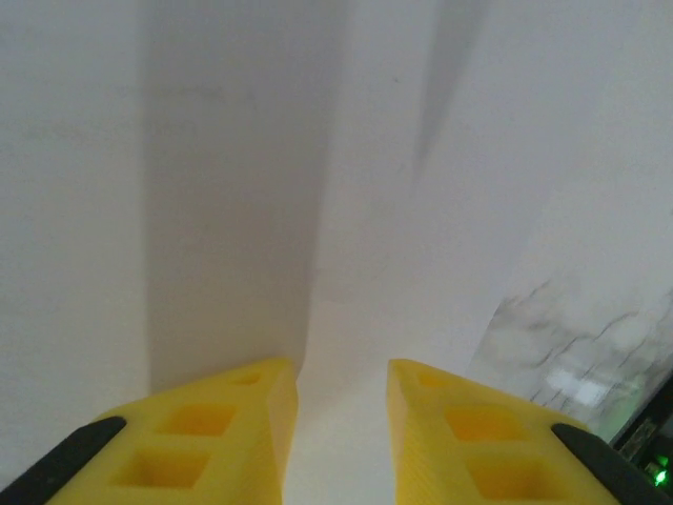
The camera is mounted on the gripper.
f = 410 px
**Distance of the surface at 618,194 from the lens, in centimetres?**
15.2cm

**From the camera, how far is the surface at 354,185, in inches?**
3.5in

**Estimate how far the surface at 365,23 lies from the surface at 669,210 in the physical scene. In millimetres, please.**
173mm

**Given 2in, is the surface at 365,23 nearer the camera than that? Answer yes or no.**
no

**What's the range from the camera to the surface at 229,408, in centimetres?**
6.9cm

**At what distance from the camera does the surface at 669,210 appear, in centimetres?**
17.9cm

